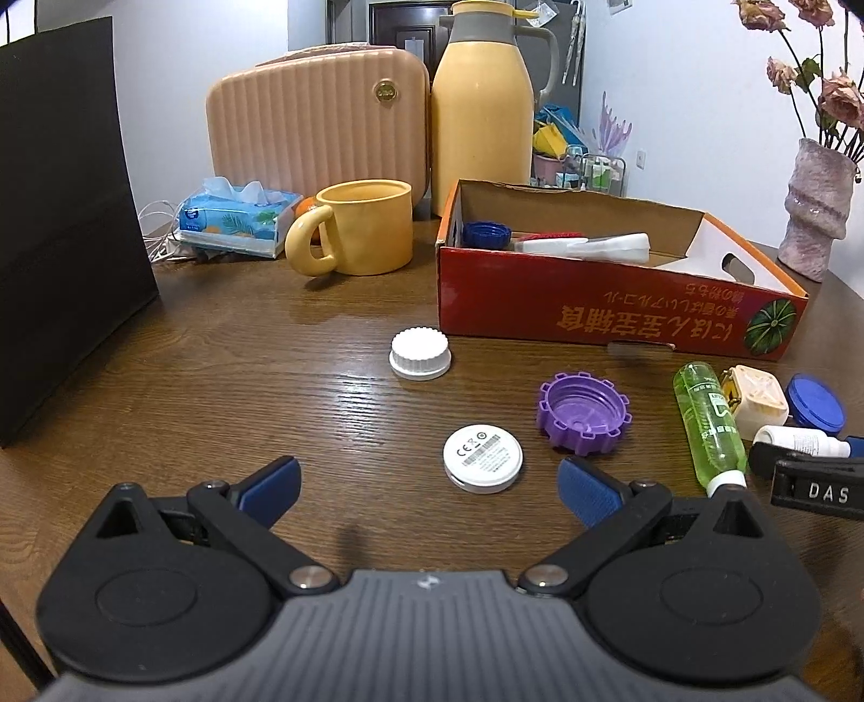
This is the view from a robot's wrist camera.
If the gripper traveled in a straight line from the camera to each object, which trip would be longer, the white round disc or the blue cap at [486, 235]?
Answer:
the blue cap
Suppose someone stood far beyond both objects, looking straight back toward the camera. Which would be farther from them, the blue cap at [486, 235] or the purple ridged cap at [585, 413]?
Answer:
the purple ridged cap
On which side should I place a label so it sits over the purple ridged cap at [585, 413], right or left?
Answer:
right
